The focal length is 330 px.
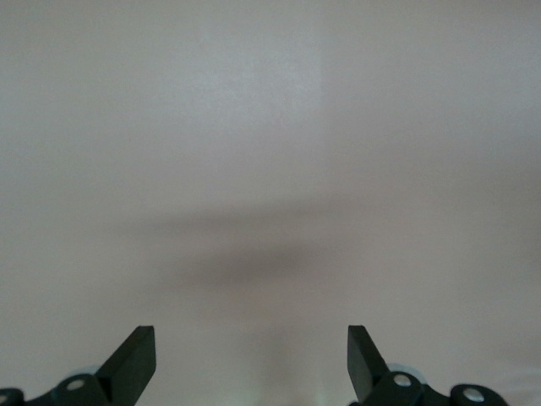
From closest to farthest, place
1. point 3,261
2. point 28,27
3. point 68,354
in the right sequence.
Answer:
point 28,27 → point 3,261 → point 68,354

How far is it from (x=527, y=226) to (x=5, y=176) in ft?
3.04

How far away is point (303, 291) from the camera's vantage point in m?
0.61

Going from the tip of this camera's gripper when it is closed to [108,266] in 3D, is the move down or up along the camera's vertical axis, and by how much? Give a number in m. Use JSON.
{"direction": "down", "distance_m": 0.043}

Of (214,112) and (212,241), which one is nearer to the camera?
(214,112)

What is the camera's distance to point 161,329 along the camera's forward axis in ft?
1.98

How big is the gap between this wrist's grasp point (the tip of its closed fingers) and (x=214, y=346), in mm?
506

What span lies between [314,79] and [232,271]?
358 mm

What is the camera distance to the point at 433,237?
607 millimetres

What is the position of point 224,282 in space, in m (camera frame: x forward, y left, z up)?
(0.593, 0.088, -0.136)

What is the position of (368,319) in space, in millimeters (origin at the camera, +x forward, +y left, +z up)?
(631, -185, -218)

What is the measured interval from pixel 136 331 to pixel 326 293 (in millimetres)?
498

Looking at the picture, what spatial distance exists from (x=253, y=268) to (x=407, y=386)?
501 millimetres

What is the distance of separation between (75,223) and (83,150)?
12.4 centimetres

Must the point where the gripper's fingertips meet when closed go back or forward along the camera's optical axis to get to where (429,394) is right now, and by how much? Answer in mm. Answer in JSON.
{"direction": "back", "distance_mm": 61}

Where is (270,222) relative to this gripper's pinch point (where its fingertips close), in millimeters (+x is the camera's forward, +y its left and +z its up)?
(413, -6, 34)

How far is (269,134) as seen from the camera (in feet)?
1.79

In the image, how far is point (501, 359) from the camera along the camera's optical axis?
26.57 inches

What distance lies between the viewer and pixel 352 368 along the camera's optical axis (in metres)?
0.14

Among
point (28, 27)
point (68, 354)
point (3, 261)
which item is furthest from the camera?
point (68, 354)

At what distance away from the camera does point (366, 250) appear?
60.2 centimetres

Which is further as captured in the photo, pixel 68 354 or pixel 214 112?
pixel 68 354

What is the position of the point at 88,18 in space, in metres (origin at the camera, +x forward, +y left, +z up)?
(0.489, 0.278, 0.284)

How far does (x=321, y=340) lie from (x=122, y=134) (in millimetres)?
517

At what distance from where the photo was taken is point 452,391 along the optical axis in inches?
3.88

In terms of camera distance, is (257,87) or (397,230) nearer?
(257,87)

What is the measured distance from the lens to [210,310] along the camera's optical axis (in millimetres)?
602
